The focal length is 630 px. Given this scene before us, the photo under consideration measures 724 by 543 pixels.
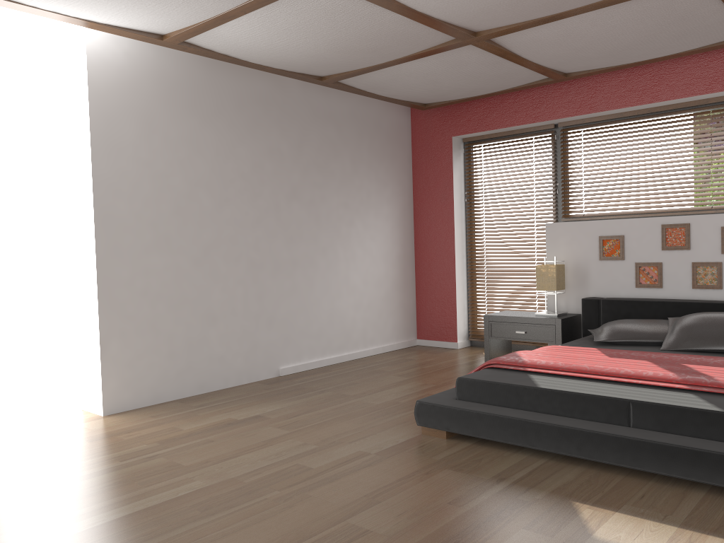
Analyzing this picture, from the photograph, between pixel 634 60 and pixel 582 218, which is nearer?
pixel 634 60

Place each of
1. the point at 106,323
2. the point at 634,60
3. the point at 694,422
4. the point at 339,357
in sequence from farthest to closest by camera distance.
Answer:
the point at 339,357, the point at 634,60, the point at 106,323, the point at 694,422

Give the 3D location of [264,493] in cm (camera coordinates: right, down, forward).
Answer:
(-41, 94, 266)

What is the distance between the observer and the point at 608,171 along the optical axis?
5.38 metres

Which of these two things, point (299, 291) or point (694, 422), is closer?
point (694, 422)

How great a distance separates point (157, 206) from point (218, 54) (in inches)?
43.7

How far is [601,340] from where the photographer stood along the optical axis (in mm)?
4298

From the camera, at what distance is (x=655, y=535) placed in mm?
2175

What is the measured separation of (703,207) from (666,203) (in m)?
0.30

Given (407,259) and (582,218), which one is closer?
(582,218)

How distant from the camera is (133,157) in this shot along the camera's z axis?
4192 mm

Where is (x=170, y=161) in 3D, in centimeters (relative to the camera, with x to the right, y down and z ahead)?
(-134, -77, 440)

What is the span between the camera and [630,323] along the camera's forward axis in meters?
4.38

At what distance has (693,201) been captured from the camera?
500 cm

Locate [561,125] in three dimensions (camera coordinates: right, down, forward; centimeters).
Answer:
(178, -131, 560)

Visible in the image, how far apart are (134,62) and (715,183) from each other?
14.3ft

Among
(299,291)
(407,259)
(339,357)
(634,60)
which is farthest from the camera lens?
(407,259)

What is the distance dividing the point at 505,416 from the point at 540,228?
10.2ft

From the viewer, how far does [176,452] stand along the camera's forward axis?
3.26 metres

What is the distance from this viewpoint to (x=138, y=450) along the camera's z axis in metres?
3.30

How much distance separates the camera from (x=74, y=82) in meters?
4.07

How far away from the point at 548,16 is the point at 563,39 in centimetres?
42

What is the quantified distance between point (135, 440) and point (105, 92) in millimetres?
2208
